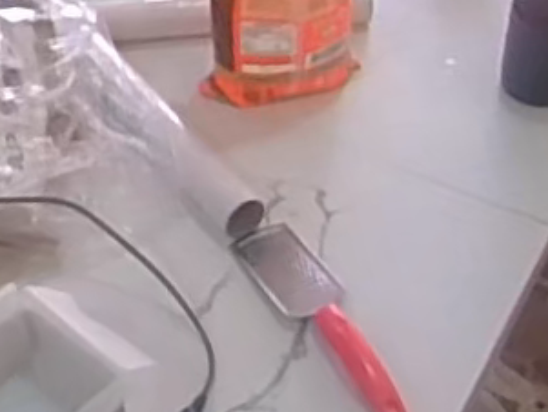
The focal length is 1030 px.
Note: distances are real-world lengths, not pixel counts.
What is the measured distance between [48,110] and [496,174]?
0.431 m

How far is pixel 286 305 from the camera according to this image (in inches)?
32.16

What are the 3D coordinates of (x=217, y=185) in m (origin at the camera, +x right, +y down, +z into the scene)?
(-0.048, -0.018, 0.889)

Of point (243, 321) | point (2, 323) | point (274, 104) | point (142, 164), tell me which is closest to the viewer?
point (2, 323)

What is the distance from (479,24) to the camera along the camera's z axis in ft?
3.348

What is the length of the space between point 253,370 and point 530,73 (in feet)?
1.379

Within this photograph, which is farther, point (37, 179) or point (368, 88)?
point (368, 88)

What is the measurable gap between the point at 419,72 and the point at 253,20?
0.690 ft

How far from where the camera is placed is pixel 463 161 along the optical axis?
1.031 meters

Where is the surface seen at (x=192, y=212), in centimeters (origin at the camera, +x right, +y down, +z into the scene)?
(-7.0, 0.5, 89.1)

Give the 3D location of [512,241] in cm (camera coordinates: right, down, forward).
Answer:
(21.5, 3.2, 92.4)

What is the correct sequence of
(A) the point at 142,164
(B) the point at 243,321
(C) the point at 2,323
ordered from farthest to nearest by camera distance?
(A) the point at 142,164
(B) the point at 243,321
(C) the point at 2,323

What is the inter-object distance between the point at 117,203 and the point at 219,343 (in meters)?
0.165

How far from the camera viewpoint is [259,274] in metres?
0.849

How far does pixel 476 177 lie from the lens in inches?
40.23

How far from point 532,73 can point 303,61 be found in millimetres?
225

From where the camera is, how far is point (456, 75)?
1034 mm

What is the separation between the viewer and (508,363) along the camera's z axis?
45.04 inches

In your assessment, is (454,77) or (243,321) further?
(454,77)

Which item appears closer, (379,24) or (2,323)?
(2,323)

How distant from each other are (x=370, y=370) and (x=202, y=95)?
38.0 cm

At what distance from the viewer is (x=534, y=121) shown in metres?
0.990

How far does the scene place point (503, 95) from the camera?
3.308 ft
